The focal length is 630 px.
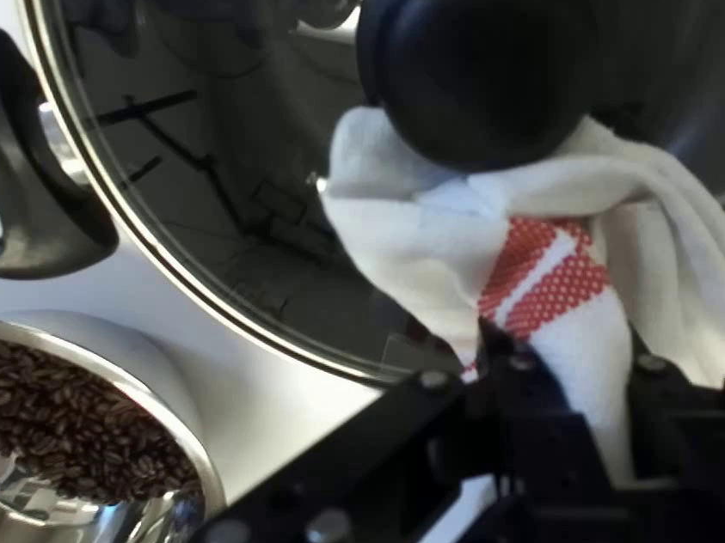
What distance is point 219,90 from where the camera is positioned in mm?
294

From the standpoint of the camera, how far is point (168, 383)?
0.34m

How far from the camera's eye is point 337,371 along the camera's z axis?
248 millimetres

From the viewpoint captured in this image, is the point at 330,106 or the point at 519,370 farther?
the point at 330,106

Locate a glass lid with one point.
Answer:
(241,127)

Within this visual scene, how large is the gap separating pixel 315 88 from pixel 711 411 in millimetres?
243

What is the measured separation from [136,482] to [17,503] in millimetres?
70

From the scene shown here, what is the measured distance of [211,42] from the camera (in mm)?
289

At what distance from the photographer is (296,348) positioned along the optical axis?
0.803 ft

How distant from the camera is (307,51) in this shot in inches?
11.60

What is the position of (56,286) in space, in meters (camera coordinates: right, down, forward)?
(-0.169, 0.008, 0.373)

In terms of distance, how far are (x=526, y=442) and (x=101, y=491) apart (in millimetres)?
384

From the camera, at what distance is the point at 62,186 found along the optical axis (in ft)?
0.76

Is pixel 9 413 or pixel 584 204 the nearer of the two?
pixel 584 204

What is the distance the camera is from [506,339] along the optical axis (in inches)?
5.46

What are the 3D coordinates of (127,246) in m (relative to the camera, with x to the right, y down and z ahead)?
(-0.124, -0.014, 0.354)

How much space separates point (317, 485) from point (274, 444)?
338 mm

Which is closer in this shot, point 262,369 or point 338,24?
point 338,24

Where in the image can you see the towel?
[431, 237]
